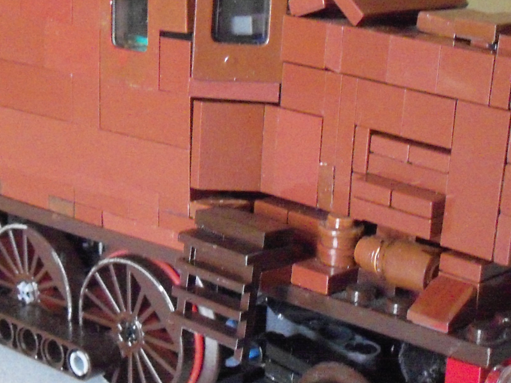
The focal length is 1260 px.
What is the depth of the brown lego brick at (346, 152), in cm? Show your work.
Edge pixels: (350, 76), (338, 213)
Actual span ≈ 2.4 cm
Span in pixels = √((350 - 338)² + (213 - 76)²) = 138 px
Distance = focal length · actual span / span in pixels = 1260 · 2.4 / 138 = 21.9 cm
